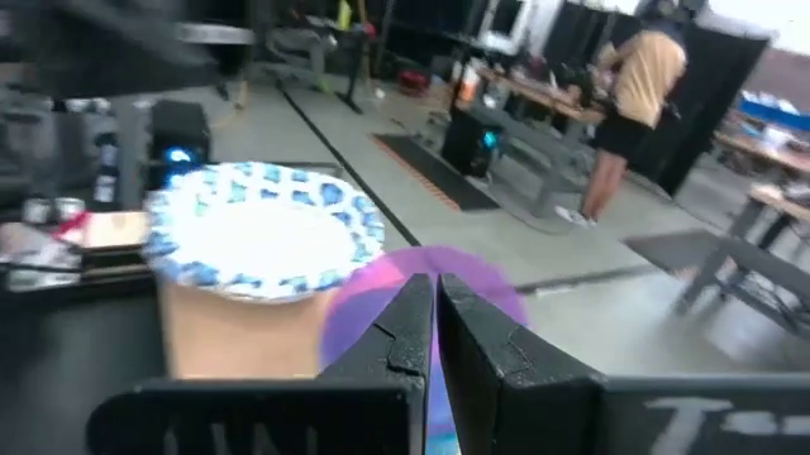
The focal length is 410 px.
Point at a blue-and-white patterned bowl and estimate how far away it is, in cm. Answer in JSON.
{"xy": [266, 229], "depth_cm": 37.2}
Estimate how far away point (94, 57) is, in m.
0.18
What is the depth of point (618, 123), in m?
2.85
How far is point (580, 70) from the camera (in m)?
3.06
